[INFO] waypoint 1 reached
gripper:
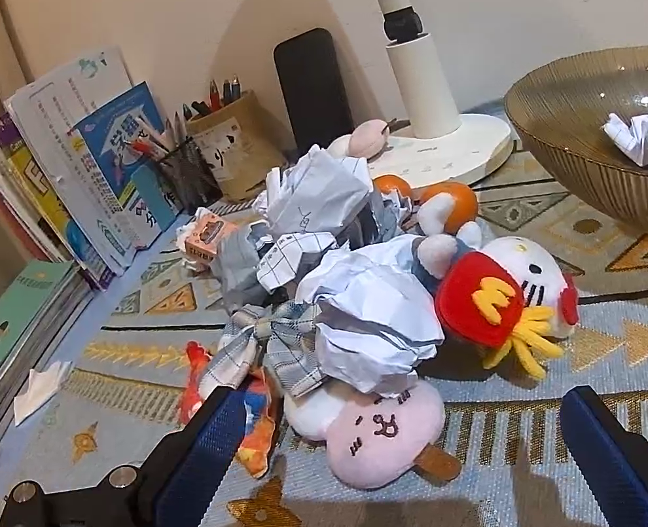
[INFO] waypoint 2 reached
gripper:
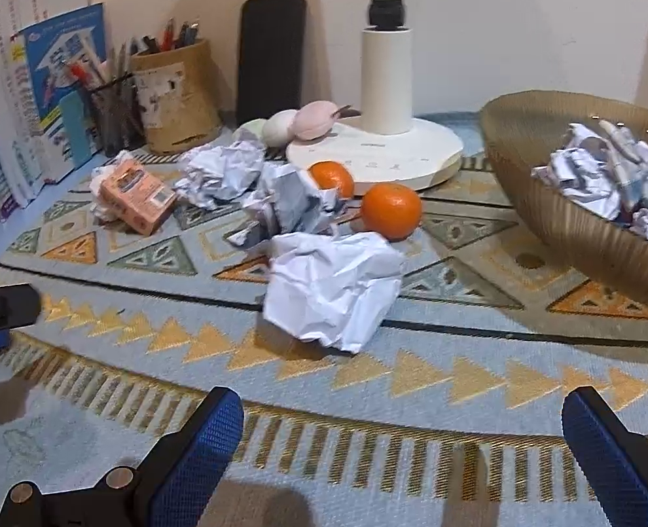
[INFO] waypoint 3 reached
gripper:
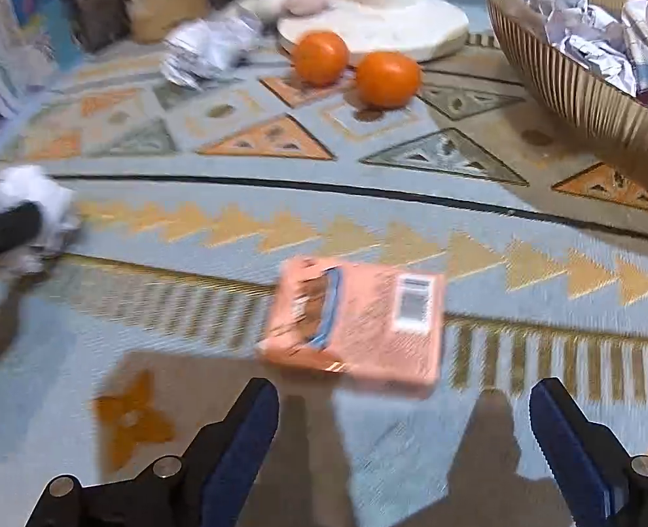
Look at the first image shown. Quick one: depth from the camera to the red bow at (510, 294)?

14.9 centimeters

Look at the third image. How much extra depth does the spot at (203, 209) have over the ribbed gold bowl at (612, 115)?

7.7 centimeters

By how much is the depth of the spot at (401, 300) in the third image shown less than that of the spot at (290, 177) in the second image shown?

8.7 centimeters

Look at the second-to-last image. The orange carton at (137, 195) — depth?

29.1 centimeters

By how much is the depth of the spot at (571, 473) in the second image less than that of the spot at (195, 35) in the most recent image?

12.8 centimeters

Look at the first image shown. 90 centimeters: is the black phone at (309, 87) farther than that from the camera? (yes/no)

no

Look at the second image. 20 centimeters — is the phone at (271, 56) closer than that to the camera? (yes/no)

no

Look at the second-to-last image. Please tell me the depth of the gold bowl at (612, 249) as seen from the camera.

14.1 centimeters

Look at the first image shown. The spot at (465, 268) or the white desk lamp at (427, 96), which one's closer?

the spot at (465, 268)

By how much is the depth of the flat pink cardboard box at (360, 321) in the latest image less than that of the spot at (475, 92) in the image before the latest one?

25.4 centimeters

